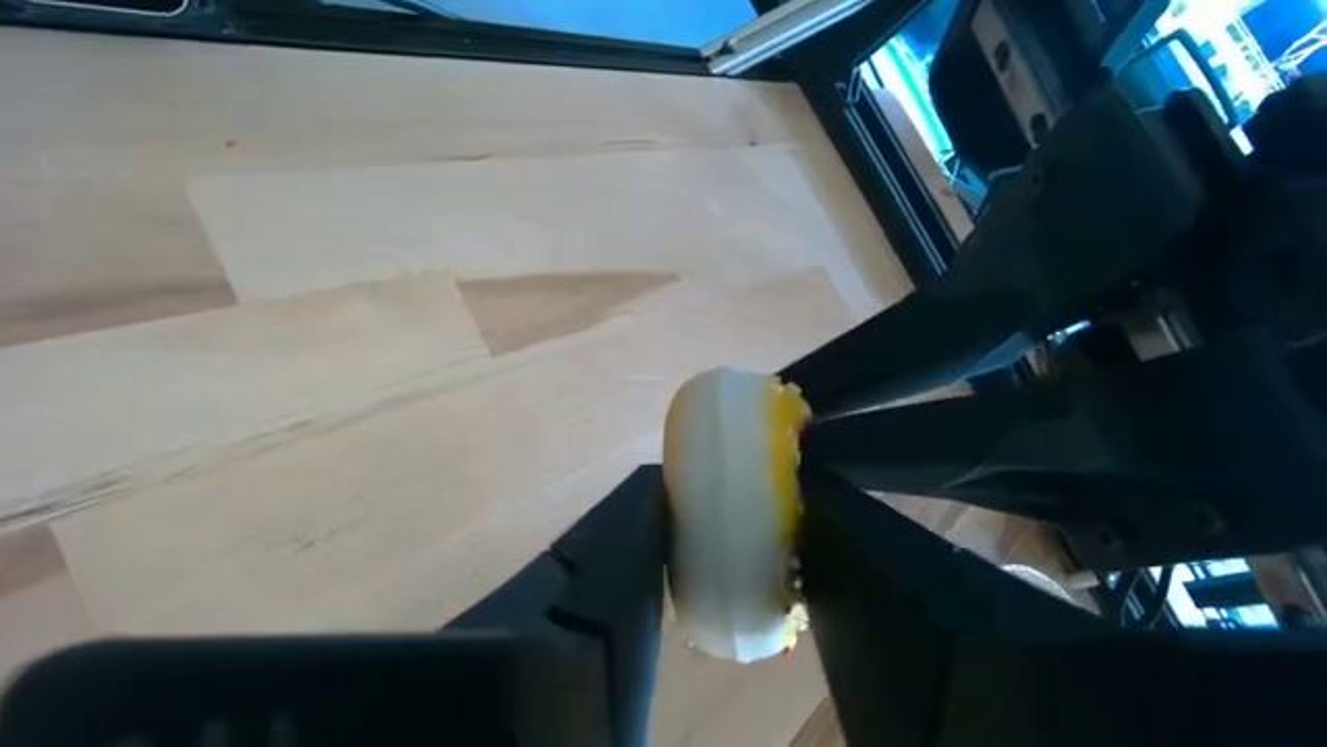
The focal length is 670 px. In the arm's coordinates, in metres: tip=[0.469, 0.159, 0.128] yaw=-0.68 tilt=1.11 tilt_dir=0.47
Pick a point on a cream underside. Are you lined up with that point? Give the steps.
Cream underside: at (695, 499)
Where the gripper would land if it went straight down: (740, 490)
Gap right in the picture ≈ -0.013 m
Gap up in the picture ≈ -0.006 m
Picture right, in the arm's axes = (cos(yaw), sin(yaw)) = (cos(-0.68), sin(-0.68)) = (0.778, -0.629)
Picture up, in the arm's axes = (-sin(yaw), cos(yaw)) = (0.629, 0.778)
Move = gap right × picture right + gap up × picture up = -0.013 × (0.778, -0.629) + (-0.006) × (0.629, 0.778) = (-0.014, 0.004) m
Target = tip + move = (0.469, 0.159) + (-0.014, 0.004) = (0.455, 0.163) m
Distance to move = √((-0.014)² + 0.004²) = 0.015 m
Lined up (within 0.02 m)? 0.015 < 0.02, so yes
